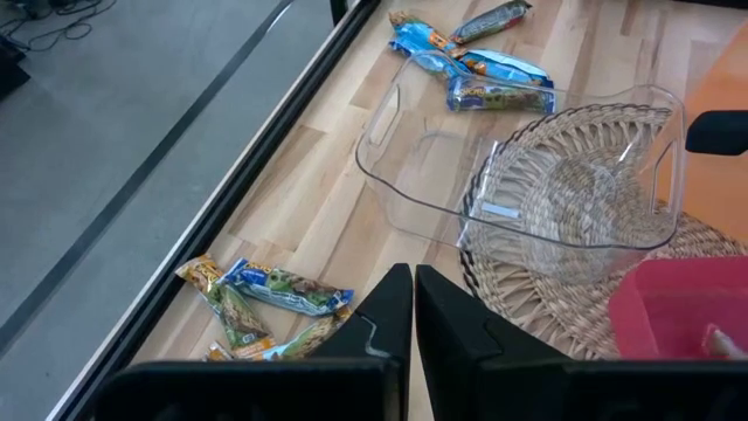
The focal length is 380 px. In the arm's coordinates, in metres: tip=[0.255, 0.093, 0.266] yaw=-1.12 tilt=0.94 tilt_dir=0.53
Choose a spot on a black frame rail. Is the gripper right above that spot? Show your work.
Black frame rail: at (112, 360)
Spot straight below the gripper: (419, 403)
Offset right in the picture ≈ -0.288 m
Offset up in the picture ≈ 0.036 m
Picture right, in the arm's axes = (cos(yaw), sin(yaw)) = (cos(-1.12), sin(-1.12)) = (0.436, -0.900)
Picture up, in the arm's axes = (-sin(yaw), cos(yaw)) = (0.900, 0.436)
Move = offset right × picture right + offset up × picture up = -0.288 × (0.436, -0.900) + 0.036 × (0.900, 0.436) = (-0.093, 0.275) m
New position = tip + move = (0.255, 0.093) + (-0.093, 0.275) = (0.162, 0.368) m
Length of the move = √((-0.093)² + 0.275²) = 0.290 m
Lined up (within 0.02 m)? 0.290 ≥ 0.02, so no
